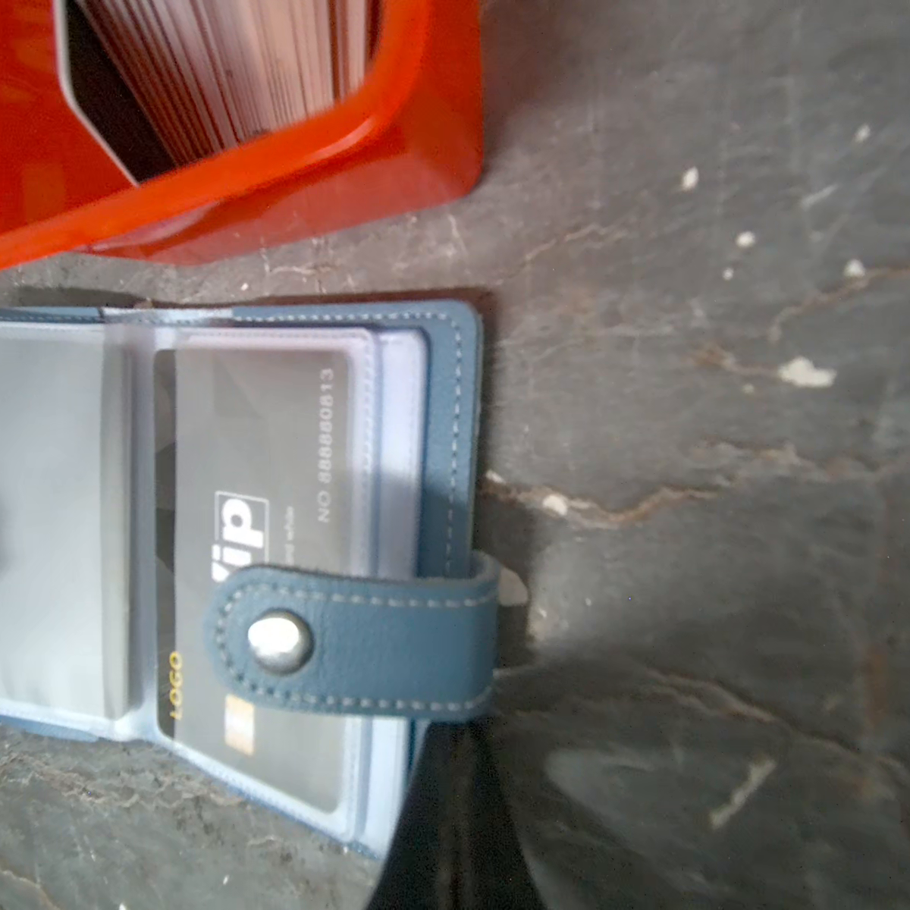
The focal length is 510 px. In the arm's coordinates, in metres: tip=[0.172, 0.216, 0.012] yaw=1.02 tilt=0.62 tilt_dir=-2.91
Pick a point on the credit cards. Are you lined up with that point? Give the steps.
Credit cards: pixel (231, 70)
Where the gripper would land, going straight down: (460, 733)
Error right in the image ≈ -0.031 m
Error up in the image ≈ 0.111 m
Image right, in the arm's axes = (cos(yaw), sin(yaw)) = (cos(1.02), sin(1.02)) = (0.523, 0.852)
Image up, in the arm's axes = (-sin(yaw), cos(yaw)) = (-0.852, 0.523)
Move = error right × image right + error up × image up = -0.031 × (0.523, 0.852) + 0.111 × (-0.852, 0.523) = (-0.111, 0.032) m
Goal = tip + move = (0.172, 0.216) + (-0.111, 0.032) = (0.061, 0.248) m
Length of the move = √((-0.111)² + 0.032²) = 0.116 m
Lined up (within 0.02 m)? 0.116 ≥ 0.02, so no
